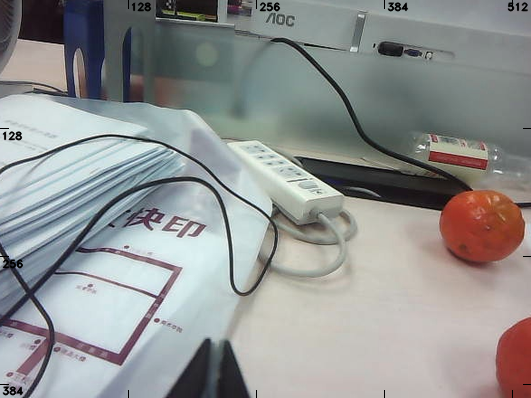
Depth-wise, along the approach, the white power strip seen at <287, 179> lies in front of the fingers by 36 cm.
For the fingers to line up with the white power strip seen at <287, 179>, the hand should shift 4 cm right.
